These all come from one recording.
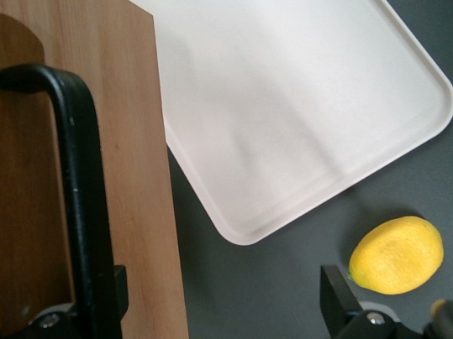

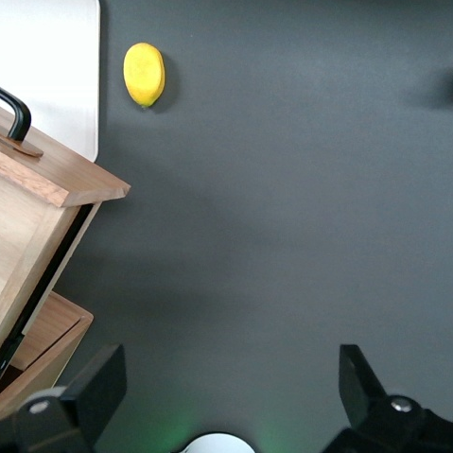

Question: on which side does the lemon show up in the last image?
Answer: left

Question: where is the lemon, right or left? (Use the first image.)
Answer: right

